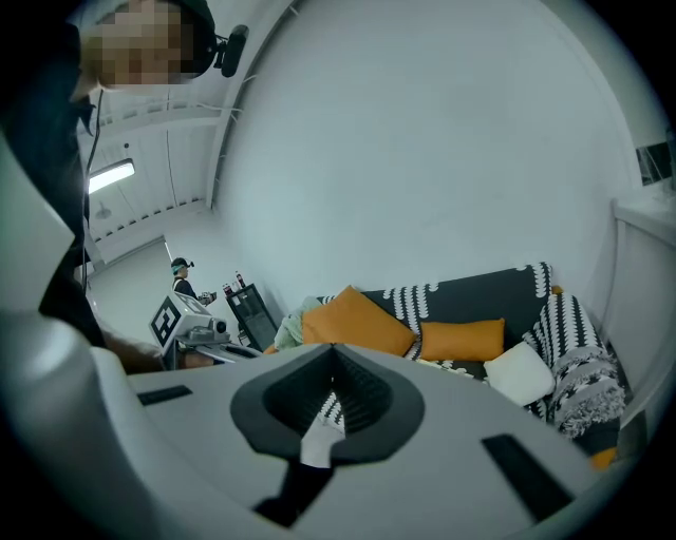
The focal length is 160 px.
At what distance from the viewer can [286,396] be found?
0.060 meters

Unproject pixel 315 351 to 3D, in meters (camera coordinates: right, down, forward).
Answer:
(-0.014, 0.055, 0.095)

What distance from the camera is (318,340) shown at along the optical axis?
870 mm

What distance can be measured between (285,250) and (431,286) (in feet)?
4.155

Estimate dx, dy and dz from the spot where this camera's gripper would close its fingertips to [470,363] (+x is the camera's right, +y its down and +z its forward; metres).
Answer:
(0.541, 0.333, 0.365)

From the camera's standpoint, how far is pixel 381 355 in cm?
8.5

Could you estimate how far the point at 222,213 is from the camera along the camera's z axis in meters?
2.401

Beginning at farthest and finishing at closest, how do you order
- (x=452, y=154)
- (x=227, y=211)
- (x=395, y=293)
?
(x=227, y=211) → (x=395, y=293) → (x=452, y=154)

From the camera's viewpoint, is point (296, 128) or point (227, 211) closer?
point (296, 128)

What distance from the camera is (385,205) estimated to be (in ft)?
2.440

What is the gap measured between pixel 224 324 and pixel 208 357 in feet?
0.259

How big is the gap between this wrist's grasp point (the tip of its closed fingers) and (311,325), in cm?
86.1

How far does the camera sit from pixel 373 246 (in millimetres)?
878

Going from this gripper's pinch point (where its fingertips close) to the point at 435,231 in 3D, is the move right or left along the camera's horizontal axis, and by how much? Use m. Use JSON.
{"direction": "right", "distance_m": 0.445}

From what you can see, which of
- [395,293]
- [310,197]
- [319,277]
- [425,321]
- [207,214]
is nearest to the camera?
[425,321]

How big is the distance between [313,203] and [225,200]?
201.6 centimetres

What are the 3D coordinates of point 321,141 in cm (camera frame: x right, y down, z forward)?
(-9.3, -74.8, 80.4)

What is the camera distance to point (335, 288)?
123.8cm

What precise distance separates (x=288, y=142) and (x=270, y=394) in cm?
134.5

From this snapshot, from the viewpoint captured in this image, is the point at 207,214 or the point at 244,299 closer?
the point at 244,299

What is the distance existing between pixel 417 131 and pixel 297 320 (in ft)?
4.513

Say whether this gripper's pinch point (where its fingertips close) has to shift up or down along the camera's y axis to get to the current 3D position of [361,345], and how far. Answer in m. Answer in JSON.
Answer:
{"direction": "down", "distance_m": 0.338}

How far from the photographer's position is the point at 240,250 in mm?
2410

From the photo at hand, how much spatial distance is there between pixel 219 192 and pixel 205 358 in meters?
3.067

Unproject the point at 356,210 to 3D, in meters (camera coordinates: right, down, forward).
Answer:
(0.107, -0.318, 0.856)

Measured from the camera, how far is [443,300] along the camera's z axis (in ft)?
2.165

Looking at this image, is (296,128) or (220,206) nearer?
(296,128)
